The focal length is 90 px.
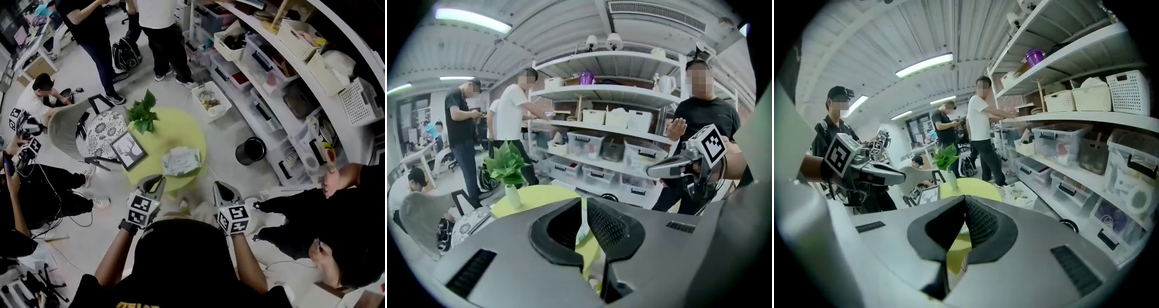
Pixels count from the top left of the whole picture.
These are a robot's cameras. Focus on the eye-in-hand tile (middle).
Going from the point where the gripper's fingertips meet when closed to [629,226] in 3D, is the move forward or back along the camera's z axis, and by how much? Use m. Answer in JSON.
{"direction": "back", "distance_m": 0.059}

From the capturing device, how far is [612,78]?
1197 millimetres

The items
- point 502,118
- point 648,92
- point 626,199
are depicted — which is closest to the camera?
point 648,92

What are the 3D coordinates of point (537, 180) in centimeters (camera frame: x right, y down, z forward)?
(-66.3, 42.1, 125.2)

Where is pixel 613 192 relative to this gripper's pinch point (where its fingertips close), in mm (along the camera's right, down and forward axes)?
(443, 489, 1039)

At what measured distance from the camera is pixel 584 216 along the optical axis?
1.106ft

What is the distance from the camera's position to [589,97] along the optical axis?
129.0 centimetres

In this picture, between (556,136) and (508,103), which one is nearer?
(508,103)

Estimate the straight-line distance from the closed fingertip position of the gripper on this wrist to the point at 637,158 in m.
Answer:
0.890

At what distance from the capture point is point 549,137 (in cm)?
130.5

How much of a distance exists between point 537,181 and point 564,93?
1.345 m

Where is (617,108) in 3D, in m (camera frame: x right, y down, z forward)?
(0.392, -0.471, 0.884)

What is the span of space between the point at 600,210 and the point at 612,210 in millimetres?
14

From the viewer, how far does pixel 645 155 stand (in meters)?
0.737

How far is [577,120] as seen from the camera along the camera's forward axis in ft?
3.696

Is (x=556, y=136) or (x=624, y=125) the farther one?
(x=556, y=136)

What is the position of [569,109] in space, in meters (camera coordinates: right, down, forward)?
(-0.230, -0.851, 1.683)

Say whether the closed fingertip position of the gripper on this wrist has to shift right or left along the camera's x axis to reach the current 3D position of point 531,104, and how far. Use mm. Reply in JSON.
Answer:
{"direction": "left", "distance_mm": 574}

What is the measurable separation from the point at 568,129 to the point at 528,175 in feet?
3.434

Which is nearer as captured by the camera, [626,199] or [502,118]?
[502,118]

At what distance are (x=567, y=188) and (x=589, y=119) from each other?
0.931m

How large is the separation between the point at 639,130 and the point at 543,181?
5.186 ft

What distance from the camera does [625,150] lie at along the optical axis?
33.60 inches

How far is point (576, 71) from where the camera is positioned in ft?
3.883

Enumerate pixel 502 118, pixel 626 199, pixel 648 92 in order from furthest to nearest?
1. pixel 626 199
2. pixel 502 118
3. pixel 648 92

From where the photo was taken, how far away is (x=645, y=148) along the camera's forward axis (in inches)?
28.65

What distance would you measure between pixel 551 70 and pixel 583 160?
1.525m
